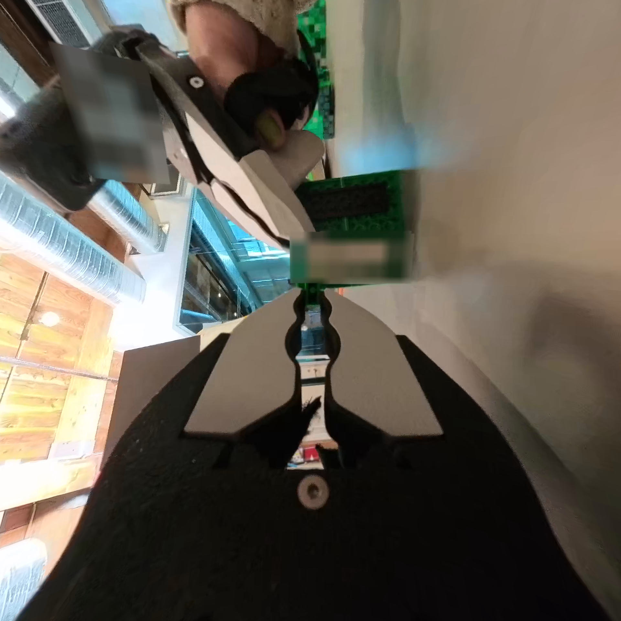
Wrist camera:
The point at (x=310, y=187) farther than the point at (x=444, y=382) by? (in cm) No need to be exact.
7
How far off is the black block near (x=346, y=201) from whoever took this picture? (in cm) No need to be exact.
14
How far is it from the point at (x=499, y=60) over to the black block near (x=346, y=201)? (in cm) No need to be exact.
8
